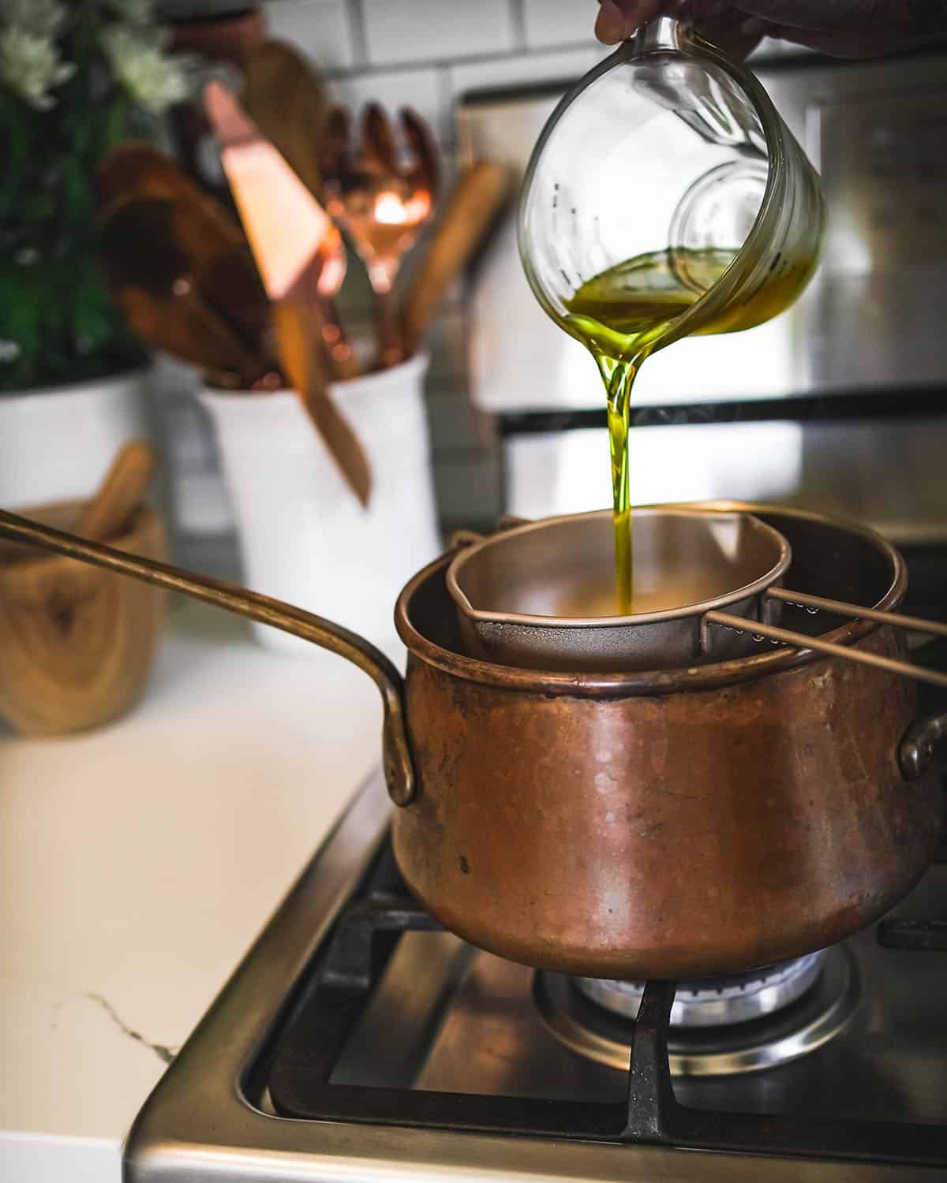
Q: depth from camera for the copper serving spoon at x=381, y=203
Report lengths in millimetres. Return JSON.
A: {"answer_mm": 1221}
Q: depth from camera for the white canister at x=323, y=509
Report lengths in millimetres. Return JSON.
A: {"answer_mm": 1223}
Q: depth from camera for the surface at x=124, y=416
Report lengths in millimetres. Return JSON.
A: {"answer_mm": 1294}
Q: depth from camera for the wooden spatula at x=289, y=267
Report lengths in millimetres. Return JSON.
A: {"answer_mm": 1163}
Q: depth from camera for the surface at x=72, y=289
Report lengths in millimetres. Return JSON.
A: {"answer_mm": 1246}
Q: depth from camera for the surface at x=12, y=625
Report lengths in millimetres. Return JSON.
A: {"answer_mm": 1114}
